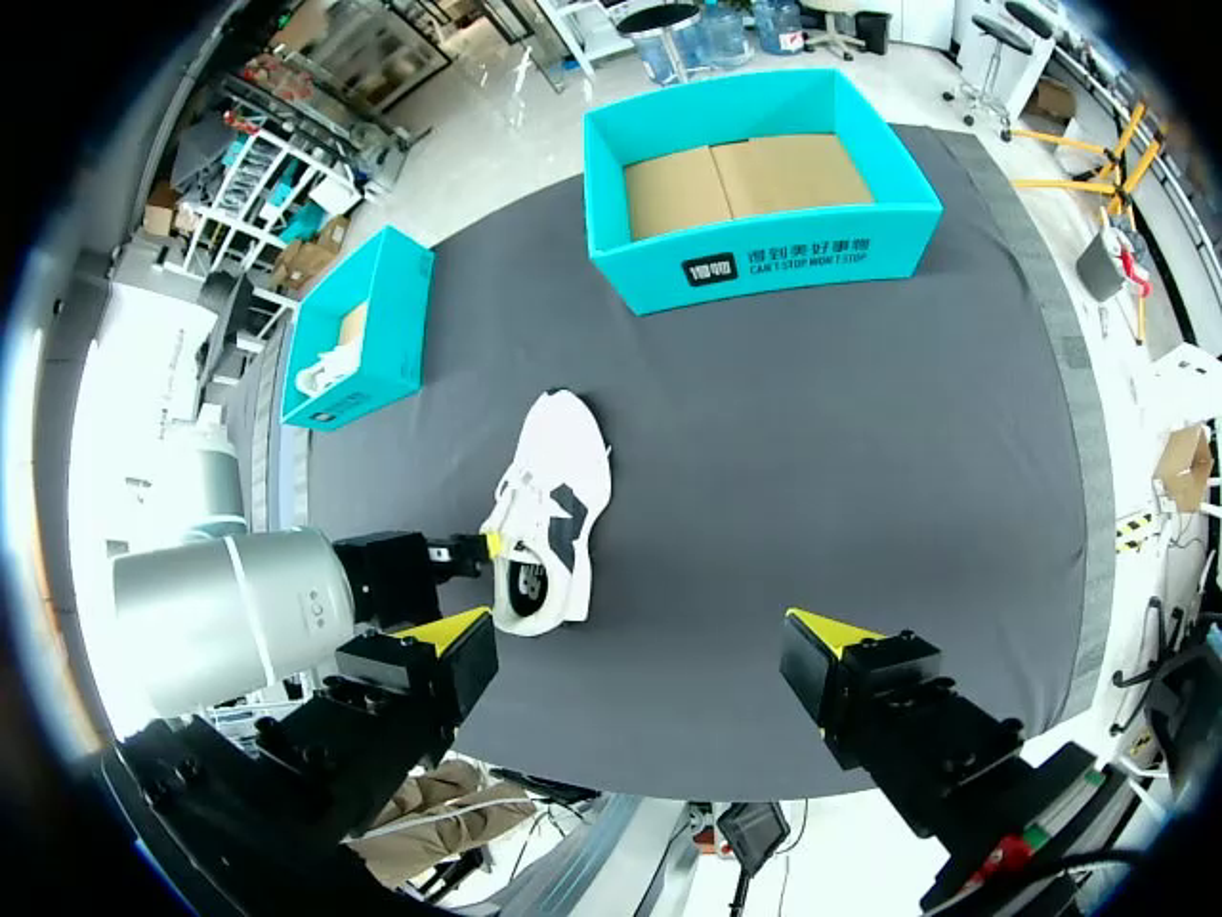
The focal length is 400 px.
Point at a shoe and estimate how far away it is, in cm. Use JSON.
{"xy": [554, 491], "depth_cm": 43.2}
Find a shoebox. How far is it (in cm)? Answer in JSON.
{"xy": [749, 182], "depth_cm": 44.9}
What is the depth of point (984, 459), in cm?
34.1
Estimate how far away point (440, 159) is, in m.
1.956
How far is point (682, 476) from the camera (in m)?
0.456
